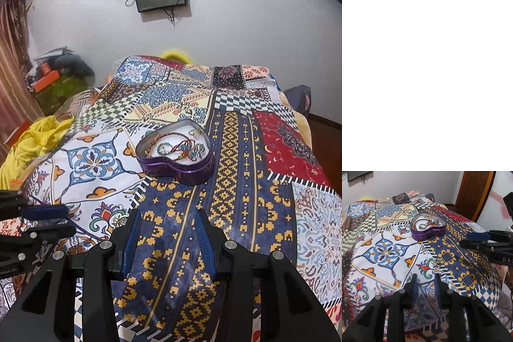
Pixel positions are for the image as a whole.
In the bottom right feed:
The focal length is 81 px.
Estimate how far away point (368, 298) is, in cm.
9.4
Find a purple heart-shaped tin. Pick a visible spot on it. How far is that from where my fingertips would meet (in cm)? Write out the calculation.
Where the fingertips would meet: at (426, 276), depth ≈ 13.1 cm
Purple heart-shaped tin: at (428, 228), depth ≈ 19.2 cm
Ahead = object depth - fingertip depth = 19.2 - 13.1 = 6.1 cm
Right of the fingertips ≈ 0.5 cm
Down from the fingertips ≈ -10.1 cm
Distance = √(ahead² + right² + down²) = √(6.1² + 0.5² + (-10.1)²) = 11.8 cm
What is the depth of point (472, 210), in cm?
141.5
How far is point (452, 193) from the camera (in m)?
1.557
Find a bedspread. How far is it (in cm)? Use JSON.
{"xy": [384, 252], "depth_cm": 17.2}
